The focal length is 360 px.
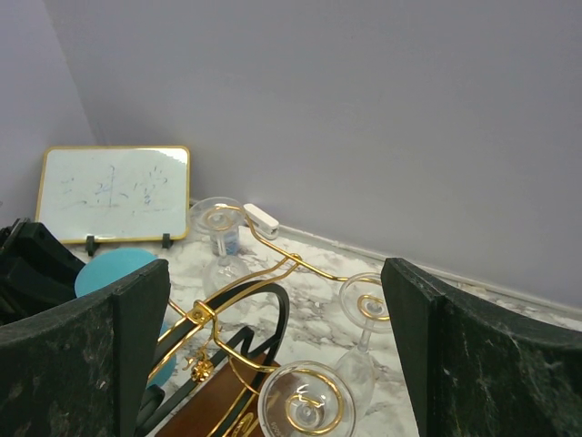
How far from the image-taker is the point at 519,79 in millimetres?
497

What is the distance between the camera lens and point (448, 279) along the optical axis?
73.0cm

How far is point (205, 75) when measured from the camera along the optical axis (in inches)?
26.20

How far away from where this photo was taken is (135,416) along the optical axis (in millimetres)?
114

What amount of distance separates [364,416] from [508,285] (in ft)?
1.380

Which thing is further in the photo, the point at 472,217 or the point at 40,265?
the point at 472,217

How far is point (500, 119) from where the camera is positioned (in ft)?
1.762

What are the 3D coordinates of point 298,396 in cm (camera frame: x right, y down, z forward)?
(0.4, 12.9, 26.0)

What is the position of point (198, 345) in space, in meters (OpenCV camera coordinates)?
(-0.152, 0.203, 0.578)

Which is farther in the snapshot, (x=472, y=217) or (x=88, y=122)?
(x=88, y=122)

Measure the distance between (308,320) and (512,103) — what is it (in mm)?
467

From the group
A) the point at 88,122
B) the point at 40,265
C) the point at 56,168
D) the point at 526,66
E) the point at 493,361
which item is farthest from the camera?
the point at 88,122

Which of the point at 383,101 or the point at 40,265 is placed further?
the point at 383,101

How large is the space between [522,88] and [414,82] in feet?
0.488

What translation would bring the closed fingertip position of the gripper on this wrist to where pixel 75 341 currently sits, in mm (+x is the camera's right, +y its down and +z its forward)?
(-43, 10, -67)

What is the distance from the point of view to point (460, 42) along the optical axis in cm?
49.5

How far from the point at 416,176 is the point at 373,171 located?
7.7 centimetres

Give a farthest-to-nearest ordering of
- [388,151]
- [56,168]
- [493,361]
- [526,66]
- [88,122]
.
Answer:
1. [88,122]
2. [56,168]
3. [388,151]
4. [526,66]
5. [493,361]

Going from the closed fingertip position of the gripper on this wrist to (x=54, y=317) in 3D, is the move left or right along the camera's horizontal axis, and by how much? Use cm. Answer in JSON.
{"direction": "left", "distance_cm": 5.3}

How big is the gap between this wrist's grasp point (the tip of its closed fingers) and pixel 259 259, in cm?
59.2

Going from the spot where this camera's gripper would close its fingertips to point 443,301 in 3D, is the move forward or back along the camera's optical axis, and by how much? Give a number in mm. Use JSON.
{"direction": "back", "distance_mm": 54}

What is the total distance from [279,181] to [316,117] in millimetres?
170

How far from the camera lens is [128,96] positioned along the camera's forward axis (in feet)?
2.491

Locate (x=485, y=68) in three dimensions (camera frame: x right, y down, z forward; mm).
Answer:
(274, -215, 503)

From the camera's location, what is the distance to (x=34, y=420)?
70mm

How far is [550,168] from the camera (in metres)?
0.554

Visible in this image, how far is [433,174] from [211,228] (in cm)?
41.1
